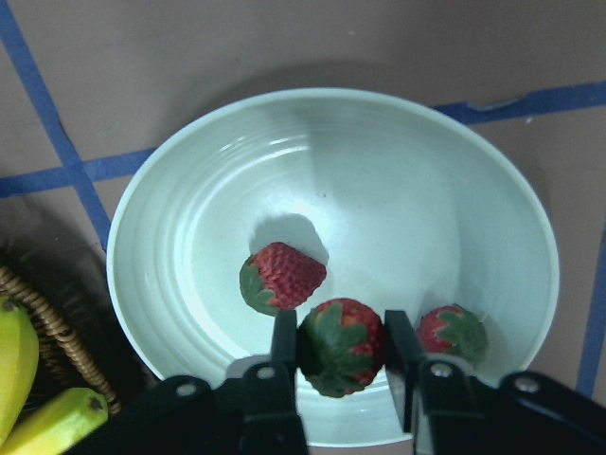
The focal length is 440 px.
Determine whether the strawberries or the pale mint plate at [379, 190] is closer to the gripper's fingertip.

I'd say the strawberries.

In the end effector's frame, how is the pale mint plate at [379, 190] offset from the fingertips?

It's 1.7 cm right, 4.7 cm up and 3.9 cm forward.

